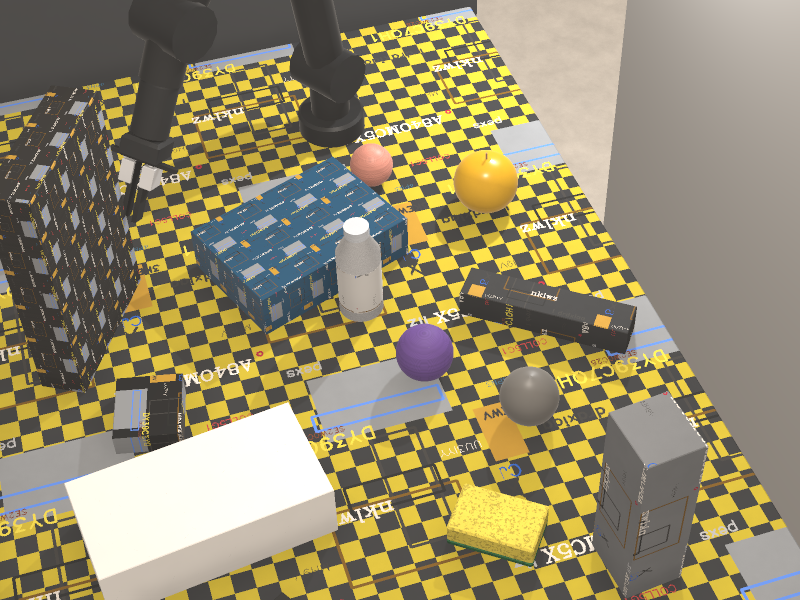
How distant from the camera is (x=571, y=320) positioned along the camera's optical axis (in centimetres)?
163.1

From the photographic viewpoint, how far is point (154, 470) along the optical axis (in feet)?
4.767

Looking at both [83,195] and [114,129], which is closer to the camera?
[83,195]

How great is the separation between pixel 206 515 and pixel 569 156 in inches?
81.92

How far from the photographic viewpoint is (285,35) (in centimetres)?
207.0

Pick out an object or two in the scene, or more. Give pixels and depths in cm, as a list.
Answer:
- sponge [497,525]: 144.4 cm
- box [647,493]: 128.6 cm

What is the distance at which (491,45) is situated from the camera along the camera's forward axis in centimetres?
206.6

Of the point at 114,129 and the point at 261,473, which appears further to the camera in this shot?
the point at 114,129

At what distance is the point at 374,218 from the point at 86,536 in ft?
1.798

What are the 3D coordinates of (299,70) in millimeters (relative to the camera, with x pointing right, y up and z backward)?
(-134, 305, -1856)

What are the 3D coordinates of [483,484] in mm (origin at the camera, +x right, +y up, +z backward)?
(91, -200, -1517)

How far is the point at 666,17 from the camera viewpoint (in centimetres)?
211.9

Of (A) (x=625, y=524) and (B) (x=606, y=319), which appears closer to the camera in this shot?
(A) (x=625, y=524)

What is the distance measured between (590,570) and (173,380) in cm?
51.6

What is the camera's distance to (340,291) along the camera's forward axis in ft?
5.476

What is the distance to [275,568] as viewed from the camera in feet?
4.760

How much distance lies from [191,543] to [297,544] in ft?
0.417

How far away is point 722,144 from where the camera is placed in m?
2.036
